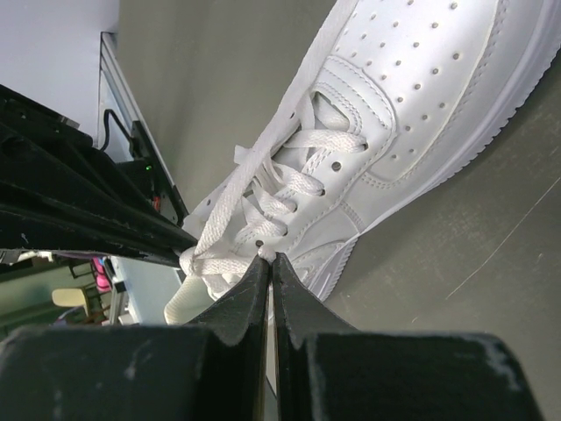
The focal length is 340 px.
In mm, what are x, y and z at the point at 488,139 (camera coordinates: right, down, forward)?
(94, -33, 154)

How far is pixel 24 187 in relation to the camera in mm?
125

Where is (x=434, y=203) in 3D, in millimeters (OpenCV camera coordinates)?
(86, -5, 190)

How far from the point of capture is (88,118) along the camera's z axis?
75.5 centimetres

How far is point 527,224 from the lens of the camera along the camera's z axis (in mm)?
157

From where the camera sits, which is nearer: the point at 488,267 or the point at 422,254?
the point at 488,267

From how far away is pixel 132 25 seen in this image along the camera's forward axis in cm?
49.9

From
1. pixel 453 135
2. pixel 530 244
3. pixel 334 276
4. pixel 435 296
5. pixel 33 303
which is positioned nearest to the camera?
pixel 453 135

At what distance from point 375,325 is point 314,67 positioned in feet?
0.588

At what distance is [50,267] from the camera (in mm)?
4875

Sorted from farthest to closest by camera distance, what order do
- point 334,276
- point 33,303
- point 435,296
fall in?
1. point 33,303
2. point 334,276
3. point 435,296

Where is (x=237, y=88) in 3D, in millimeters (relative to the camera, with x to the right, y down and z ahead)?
(-40, -117, 319)

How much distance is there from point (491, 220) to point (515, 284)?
0.033 metres

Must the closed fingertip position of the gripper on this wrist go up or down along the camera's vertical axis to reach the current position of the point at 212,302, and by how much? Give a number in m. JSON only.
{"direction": "down", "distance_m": 0.046}

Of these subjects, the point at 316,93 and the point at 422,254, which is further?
the point at 422,254

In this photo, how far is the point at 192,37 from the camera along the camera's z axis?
36.6 centimetres

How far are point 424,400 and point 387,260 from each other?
0.203 metres

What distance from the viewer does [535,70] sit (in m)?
0.129

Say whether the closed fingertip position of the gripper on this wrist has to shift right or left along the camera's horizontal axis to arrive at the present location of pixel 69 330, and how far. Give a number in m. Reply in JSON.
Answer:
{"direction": "left", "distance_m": 0.017}

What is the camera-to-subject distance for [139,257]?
0.151 metres

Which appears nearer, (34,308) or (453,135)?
(453,135)

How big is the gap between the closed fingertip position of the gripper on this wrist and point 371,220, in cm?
5.5

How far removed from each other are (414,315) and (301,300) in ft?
0.498

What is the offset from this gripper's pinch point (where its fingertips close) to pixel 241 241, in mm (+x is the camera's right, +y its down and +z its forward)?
(-15, -7, 14)

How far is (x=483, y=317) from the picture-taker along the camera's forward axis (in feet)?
0.596

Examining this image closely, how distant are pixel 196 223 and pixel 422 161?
113 millimetres

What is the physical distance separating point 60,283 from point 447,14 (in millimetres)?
5856
